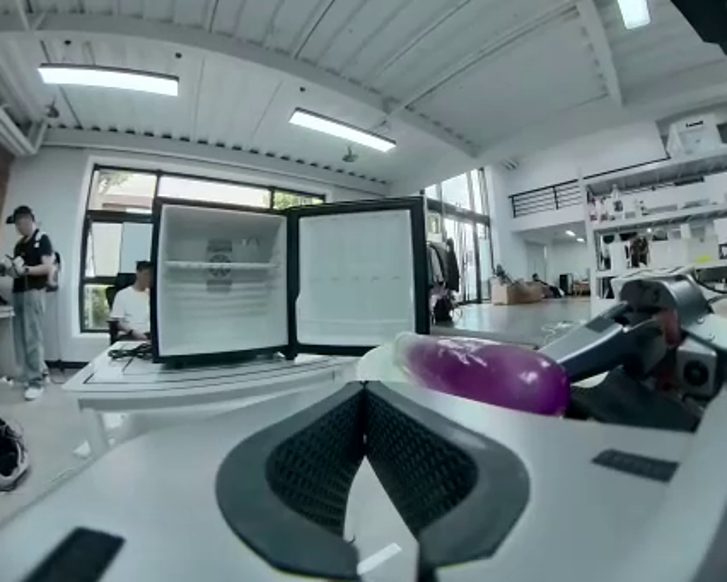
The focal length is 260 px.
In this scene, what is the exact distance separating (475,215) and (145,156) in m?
5.23

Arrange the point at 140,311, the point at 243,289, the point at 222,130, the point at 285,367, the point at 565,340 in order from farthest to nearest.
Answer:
the point at 222,130 → the point at 140,311 → the point at 243,289 → the point at 285,367 → the point at 565,340

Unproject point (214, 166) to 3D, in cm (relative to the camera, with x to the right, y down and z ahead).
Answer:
(-209.7, -169.9, 302.0)

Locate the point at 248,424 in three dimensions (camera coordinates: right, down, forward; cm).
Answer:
(-3.7, 4.5, 7.7)

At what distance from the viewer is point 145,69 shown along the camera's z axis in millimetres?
1341

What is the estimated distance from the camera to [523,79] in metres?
1.76

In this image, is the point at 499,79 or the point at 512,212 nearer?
the point at 499,79

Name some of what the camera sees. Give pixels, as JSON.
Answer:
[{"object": "eggplant", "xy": [483, 374]}]

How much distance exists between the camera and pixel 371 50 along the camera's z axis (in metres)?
1.59

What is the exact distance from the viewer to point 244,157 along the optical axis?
10.256ft

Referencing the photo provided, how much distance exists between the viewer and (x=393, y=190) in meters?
4.35

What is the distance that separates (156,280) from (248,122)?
2.79 m

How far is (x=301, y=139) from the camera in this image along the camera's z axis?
2935 mm

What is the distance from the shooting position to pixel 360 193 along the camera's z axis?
4237mm

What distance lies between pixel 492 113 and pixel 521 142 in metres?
0.65

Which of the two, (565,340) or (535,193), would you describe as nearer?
(565,340)

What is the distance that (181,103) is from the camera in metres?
1.93

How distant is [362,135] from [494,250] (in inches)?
125.33
